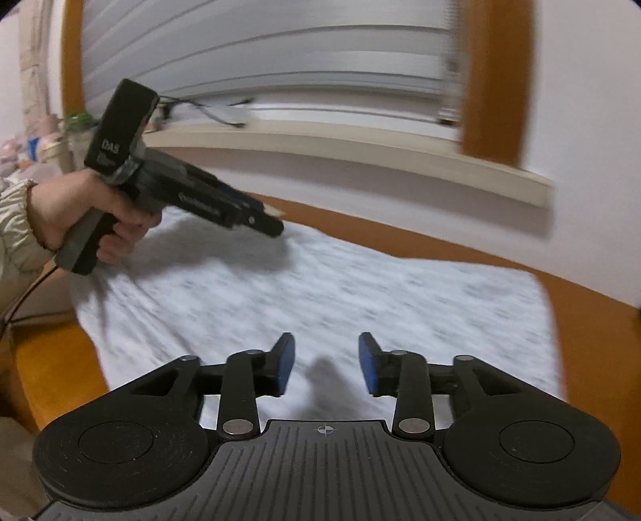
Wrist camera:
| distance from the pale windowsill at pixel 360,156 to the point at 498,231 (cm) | 19.6 |
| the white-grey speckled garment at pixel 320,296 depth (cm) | 23.1 |
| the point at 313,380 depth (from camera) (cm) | 16.7 |
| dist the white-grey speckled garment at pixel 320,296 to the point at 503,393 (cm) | 17.2 |
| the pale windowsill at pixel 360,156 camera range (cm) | 34.9 |
